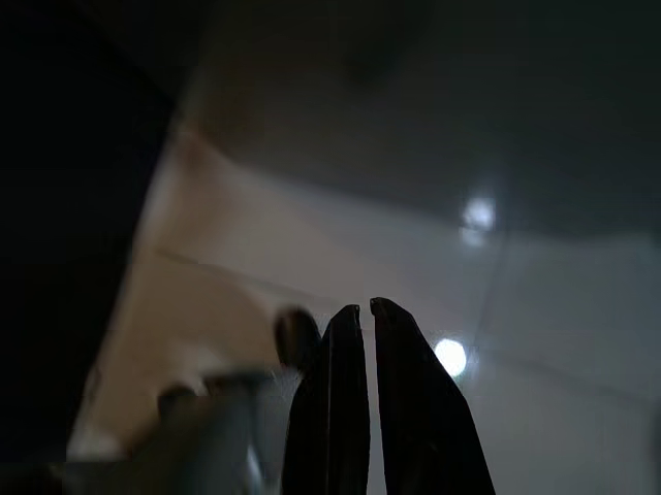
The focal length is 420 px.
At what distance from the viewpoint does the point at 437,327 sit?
65.1cm

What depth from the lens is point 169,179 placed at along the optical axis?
0.71 metres

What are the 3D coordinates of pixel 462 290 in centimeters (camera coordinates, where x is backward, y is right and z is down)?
(-65.5, 20.4, 7.5)

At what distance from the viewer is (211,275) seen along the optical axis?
68.1 centimetres

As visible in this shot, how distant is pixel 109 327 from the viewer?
678 millimetres

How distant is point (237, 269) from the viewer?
0.68 meters

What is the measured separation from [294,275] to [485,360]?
32.5cm

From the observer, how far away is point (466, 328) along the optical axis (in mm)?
651

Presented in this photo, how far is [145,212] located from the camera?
0.70 meters

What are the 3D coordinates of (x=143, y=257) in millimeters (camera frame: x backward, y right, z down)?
(-689, -311, 25)

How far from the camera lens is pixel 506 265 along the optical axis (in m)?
0.66

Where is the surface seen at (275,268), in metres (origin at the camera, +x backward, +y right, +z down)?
(-0.674, -0.090, 0.042)

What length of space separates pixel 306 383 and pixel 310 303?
0.58 m

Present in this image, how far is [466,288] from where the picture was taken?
25.79 inches

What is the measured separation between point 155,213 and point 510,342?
2.003 feet
